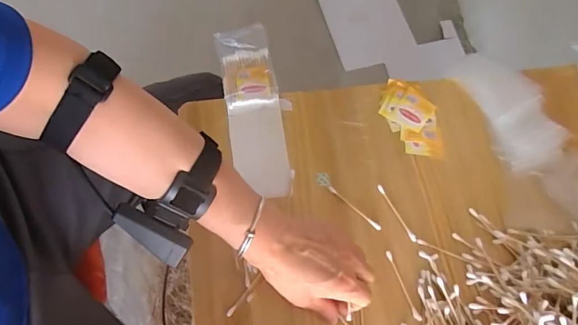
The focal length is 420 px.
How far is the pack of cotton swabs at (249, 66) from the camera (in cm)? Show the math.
Opposite edges: (239, 28), (256, 107)
Real size ~ 10.1 cm
Apparent size = sqrt((256 - 239)**2 + (107 - 28)**2) = 81 px
Distance from the camera = focal length * real size / apparent size = 420 * 10.1 / 81 = 52.4 cm
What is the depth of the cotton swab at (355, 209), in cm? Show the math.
Opposite edges: (328, 186), (380, 230)
Real size ~ 7.6 cm
Apparent size = sqrt((380 - 328)**2 + (230 - 186)**2) = 68 px
Distance from the camera = focal length * real size / apparent size = 420 * 7.6 / 68 = 46.9 cm
